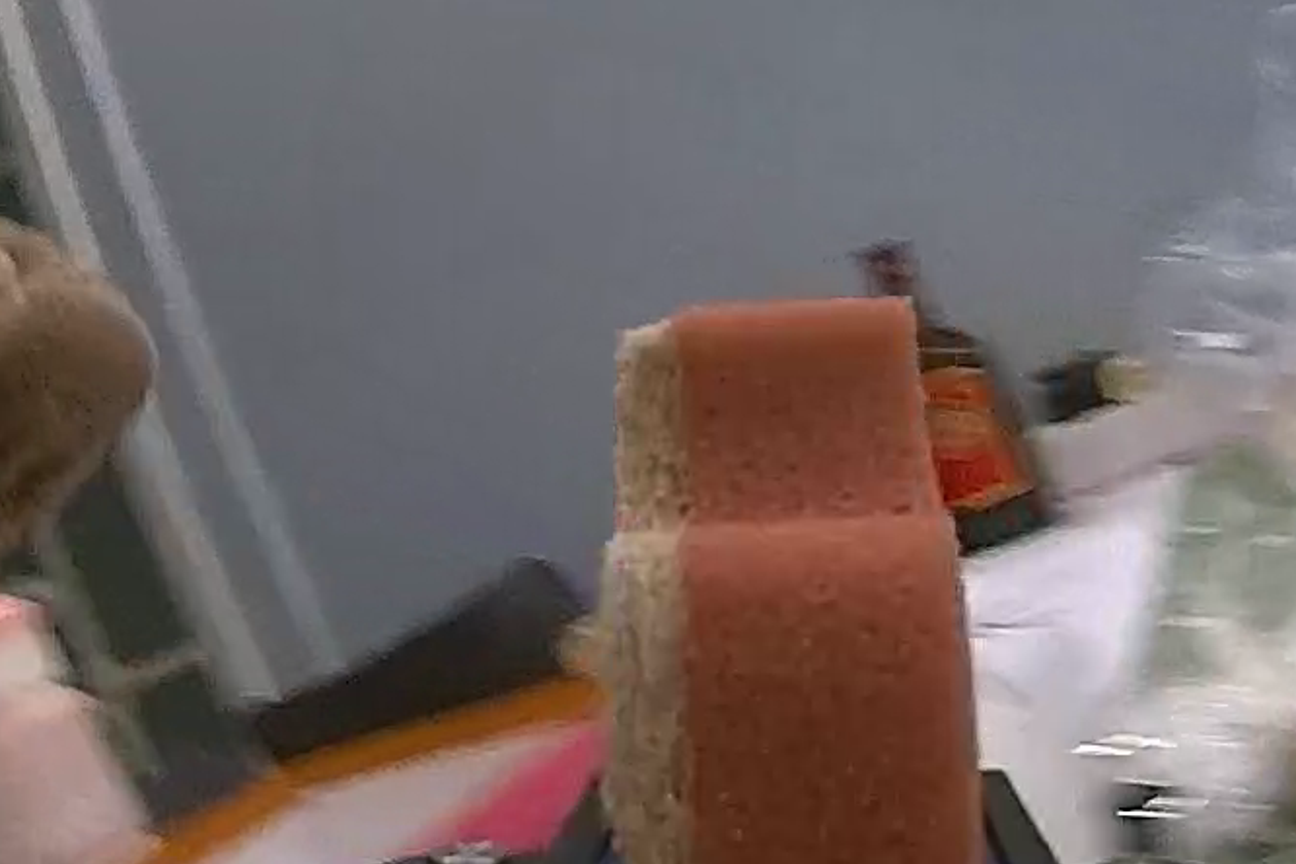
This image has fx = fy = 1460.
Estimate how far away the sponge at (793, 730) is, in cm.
11.1
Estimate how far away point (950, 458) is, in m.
1.114
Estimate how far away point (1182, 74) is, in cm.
119.0
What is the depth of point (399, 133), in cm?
140.2
